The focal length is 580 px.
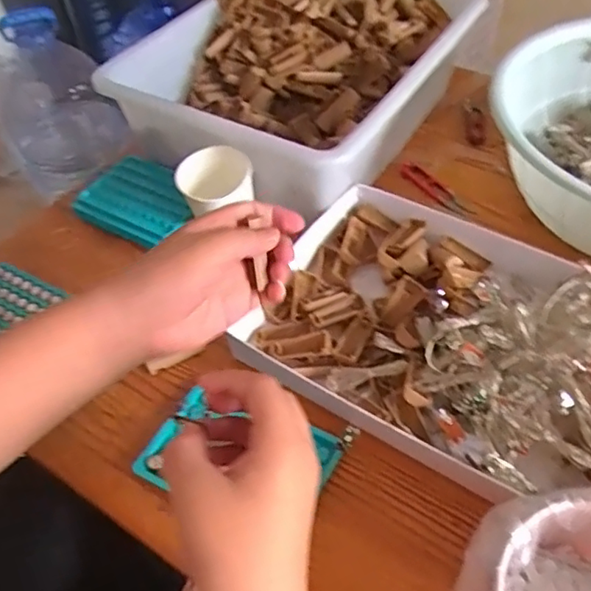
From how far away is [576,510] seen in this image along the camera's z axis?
318 millimetres

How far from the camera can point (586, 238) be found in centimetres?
51.8

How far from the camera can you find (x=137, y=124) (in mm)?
606

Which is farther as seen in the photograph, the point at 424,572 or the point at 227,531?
the point at 424,572

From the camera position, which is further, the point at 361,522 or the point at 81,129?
the point at 81,129

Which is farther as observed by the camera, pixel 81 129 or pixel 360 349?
pixel 81 129

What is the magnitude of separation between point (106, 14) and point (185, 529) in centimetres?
163.9

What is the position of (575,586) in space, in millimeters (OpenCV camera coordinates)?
(173, 180, 345)

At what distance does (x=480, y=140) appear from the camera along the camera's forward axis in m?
0.68

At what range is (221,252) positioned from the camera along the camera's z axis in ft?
1.15

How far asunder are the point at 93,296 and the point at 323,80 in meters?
0.41

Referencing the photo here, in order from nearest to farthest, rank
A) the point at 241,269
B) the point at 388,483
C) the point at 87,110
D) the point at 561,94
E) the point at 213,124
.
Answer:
1. the point at 241,269
2. the point at 388,483
3. the point at 213,124
4. the point at 561,94
5. the point at 87,110

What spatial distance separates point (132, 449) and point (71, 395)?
0.11 meters

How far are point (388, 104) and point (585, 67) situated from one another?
0.27 meters

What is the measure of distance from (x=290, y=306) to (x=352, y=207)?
0.420ft

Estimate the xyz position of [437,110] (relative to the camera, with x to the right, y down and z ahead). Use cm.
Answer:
(18.0, -23.4, 73.4)

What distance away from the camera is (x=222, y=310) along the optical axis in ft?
1.25

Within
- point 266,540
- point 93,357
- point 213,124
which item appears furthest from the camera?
point 213,124

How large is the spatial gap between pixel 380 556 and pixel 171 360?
0.23 meters

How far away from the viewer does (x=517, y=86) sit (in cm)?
60.2

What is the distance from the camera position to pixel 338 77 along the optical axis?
64.1cm

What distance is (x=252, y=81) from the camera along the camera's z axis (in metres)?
0.64

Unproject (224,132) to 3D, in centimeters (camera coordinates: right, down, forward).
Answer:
(-6.2, -14.5, 52.0)
